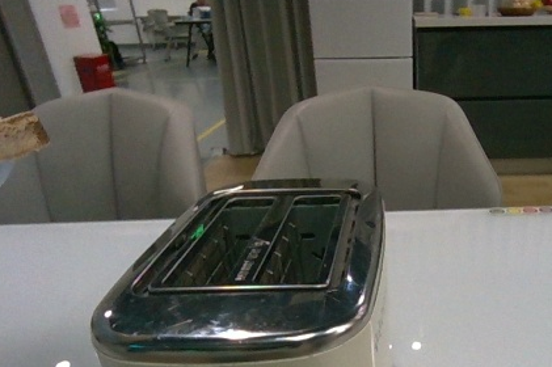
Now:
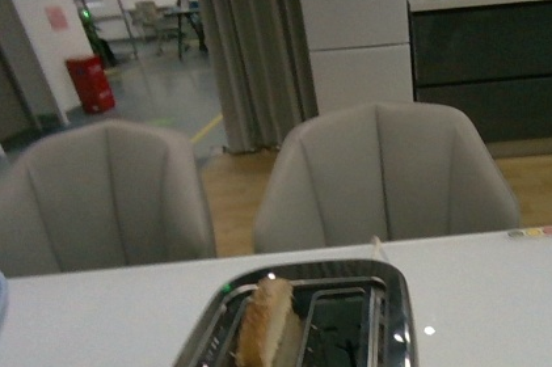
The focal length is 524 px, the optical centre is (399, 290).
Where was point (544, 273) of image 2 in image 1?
[521, 243]
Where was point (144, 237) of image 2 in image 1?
[139, 203]
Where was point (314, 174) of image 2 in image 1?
[308, 151]
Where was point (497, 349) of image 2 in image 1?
[470, 300]
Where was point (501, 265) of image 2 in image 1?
[481, 235]
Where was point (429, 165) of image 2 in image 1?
[419, 149]
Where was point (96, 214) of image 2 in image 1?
[93, 177]
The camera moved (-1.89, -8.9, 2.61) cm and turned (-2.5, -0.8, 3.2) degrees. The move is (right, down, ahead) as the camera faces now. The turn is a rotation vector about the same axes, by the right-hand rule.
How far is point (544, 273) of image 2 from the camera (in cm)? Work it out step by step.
In image 1: (521, 243)
Lens distortion: small
Corrected for the turn = (521, 243) rotated by (2.5, 0.8, -3.2) degrees = (526, 213)
Disparity in y = 213 - 273 = -60 px
Pixels from centre = 213 - 290 = -77 px
Depth = (focal length * move down - pixels from centre * move ahead) / disparity = (524 * (-8.9) - (-77) * 2.61) / (-60) = (-4663.6 - (-200.97)) / (-60) = -4462.63 / (-60) = 74.4 cm
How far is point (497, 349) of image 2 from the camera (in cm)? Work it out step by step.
In image 1: (470, 300)
Lens distortion: small
Corrected for the turn = (470, 300) rotated by (2.5, 0.8, -3.2) degrees = (477, 273)
Disparity in y = 273 - 349 = -76 px
Pixels from centre = 273 - 290 = -17 px
Depth = (focal length * move down - pixels from centre * move ahead) / disparity = (524 * (-8.9) - (-17) * 2.61) / (-76) = (-4663.6 - (-44.37)) / (-76) = -4619.23 / (-76) = 60.8 cm
